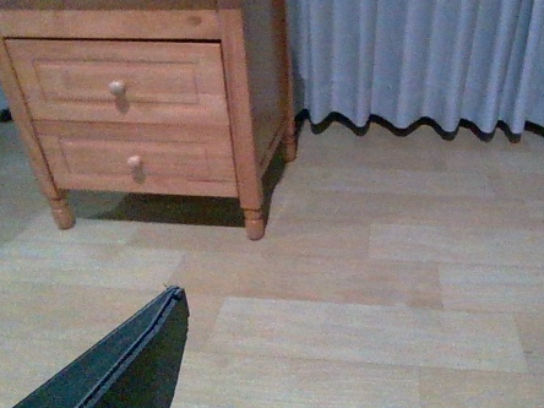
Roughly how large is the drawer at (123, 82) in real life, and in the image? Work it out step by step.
True size ≈ 35.5 cm
Opposite edges: (19, 80), (224, 84)
Size in pixels = √((224 − 19)² + (84 − 80)²) = 205 px
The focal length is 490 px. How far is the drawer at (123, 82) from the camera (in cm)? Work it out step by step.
Distance = focal length × true size ÷ size in pixels = 490 × 35.5 ÷ 205 = 84.9 cm
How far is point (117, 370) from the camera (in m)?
0.075
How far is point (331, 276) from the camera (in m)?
0.923
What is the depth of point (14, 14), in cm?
77.1
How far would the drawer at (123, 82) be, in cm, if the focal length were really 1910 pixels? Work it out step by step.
Distance = focal length × true size ÷ size in pixels = 1910 × 35.5 ÷ 205 = 330.8 cm
